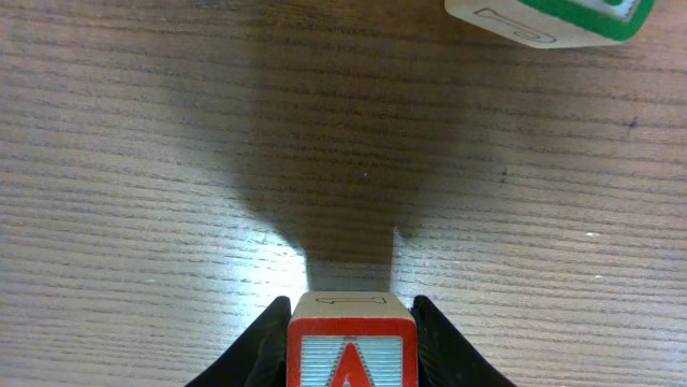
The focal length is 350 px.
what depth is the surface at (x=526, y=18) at 2.8 inches.
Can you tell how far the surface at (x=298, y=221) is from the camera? 4.2 inches.
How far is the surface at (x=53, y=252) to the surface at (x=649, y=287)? 7.9 inches.
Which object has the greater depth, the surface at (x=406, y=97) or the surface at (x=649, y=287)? The surface at (x=649, y=287).
